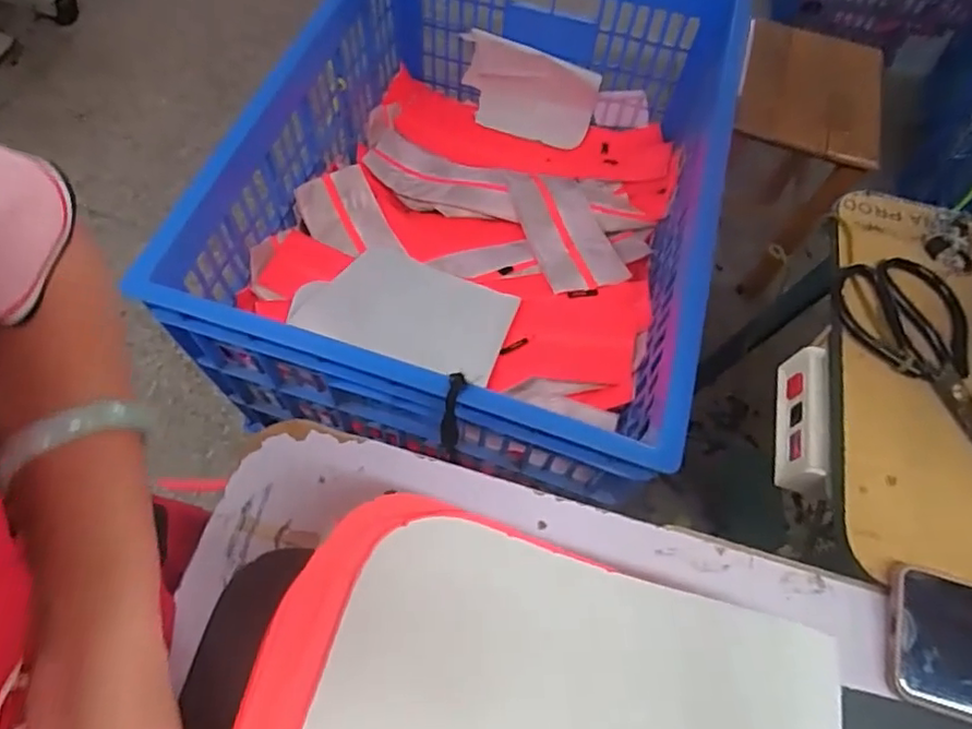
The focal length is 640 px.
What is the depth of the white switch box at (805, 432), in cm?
51.7
